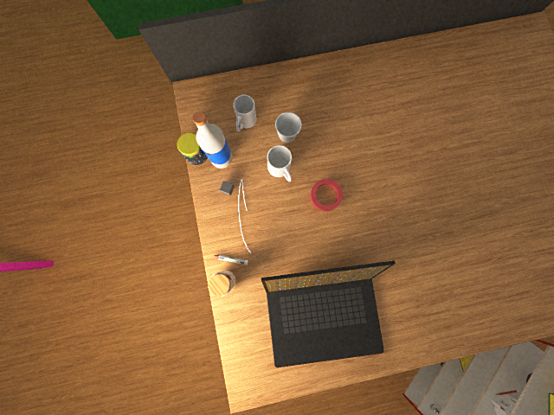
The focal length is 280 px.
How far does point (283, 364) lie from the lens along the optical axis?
86.8cm

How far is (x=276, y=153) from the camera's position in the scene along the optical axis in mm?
945

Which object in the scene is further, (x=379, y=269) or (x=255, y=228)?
(x=255, y=228)

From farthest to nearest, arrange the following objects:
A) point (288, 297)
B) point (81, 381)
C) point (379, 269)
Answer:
point (81, 381) > point (288, 297) > point (379, 269)

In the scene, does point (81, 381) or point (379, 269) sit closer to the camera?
point (379, 269)

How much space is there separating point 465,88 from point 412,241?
604mm

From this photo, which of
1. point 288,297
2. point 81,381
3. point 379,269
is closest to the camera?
point 379,269

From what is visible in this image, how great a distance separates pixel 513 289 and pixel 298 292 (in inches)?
27.88

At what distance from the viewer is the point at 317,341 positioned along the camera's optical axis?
34.62 inches

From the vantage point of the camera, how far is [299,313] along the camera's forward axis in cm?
89.2

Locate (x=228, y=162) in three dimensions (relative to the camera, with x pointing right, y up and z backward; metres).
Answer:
(-0.164, 0.153, -0.945)

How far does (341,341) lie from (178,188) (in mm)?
1344

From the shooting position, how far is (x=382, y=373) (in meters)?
0.878

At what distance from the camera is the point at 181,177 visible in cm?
180.0

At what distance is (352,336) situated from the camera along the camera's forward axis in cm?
88.3

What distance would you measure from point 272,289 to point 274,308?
0.278ft

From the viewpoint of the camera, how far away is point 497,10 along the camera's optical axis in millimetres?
1041

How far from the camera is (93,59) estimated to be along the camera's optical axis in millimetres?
1918

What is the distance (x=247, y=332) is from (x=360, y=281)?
39.8 centimetres

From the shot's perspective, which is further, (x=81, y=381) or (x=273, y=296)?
(x=81, y=381)

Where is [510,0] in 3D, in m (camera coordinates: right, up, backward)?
(0.830, 0.738, -1.001)

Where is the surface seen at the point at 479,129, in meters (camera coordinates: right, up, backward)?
(0.722, 0.280, -1.005)

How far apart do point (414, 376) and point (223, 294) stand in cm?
145.9
